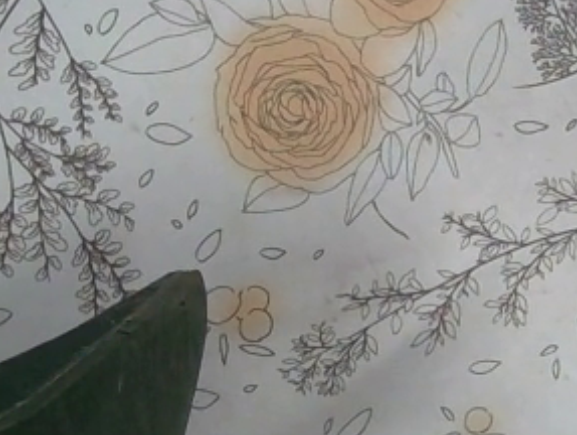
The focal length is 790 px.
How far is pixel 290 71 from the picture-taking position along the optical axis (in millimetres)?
190

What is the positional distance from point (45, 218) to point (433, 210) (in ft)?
0.299

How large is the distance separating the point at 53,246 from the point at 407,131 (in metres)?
0.087

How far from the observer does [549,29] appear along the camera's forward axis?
19.4cm

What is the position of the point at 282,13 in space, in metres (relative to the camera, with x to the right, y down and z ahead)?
(-0.001, -0.049, 0.189)

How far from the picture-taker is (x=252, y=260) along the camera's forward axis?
0.632ft

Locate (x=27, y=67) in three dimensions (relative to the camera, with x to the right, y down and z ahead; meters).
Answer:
(-0.058, -0.034, 0.186)

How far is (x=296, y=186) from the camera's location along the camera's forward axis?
0.192m

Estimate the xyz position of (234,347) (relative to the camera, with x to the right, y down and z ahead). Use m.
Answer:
(-0.013, 0.031, 0.194)

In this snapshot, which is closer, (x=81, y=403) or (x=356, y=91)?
(x=81, y=403)

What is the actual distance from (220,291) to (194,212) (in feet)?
0.065

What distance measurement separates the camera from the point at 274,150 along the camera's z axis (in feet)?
0.628

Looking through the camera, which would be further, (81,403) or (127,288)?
(127,288)

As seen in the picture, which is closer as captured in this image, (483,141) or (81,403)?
(81,403)

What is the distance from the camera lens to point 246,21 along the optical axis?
18.9cm

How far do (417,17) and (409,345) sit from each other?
82 millimetres

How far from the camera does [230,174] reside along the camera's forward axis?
7.52 inches

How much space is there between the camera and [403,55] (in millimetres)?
192

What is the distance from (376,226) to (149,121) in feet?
0.194

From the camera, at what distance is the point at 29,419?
0.279 feet

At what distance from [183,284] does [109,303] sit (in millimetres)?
54
